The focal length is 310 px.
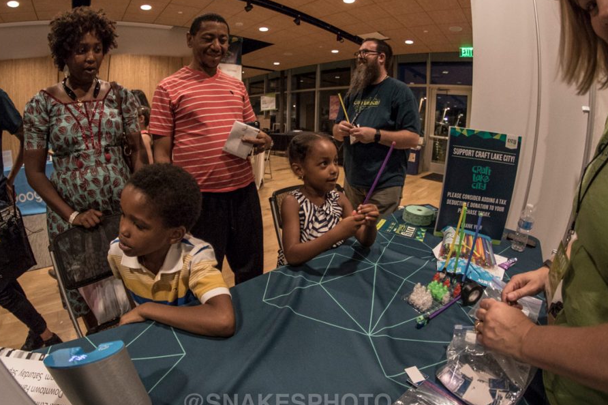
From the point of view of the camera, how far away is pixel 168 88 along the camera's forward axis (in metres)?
1.49

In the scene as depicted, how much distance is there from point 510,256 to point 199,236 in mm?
1484

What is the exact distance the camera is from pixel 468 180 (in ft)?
5.02

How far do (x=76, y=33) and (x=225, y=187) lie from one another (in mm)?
908

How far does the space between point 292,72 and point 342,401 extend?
12429mm

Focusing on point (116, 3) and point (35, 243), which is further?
point (116, 3)

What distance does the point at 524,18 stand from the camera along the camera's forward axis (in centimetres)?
204

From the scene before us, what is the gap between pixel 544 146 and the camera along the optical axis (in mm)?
2220

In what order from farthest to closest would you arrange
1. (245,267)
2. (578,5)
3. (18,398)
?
(245,267) > (578,5) > (18,398)

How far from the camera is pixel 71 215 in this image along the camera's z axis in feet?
4.13

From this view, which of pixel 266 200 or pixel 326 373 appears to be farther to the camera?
pixel 266 200

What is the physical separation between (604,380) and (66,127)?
173cm

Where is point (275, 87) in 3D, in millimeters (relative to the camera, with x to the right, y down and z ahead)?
(-1259, -4855, 12781)

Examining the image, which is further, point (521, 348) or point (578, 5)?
point (578, 5)

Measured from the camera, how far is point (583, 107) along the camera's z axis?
2045mm

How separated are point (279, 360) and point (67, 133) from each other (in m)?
1.27

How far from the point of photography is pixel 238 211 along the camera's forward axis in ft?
5.49

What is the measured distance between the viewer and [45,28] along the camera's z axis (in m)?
1.21

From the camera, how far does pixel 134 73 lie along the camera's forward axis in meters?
4.48

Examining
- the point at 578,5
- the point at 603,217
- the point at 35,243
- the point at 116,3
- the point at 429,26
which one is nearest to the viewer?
the point at 603,217

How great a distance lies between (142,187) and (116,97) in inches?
29.8

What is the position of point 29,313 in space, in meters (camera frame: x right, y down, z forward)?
(-1.56, 0.63, 1.69)
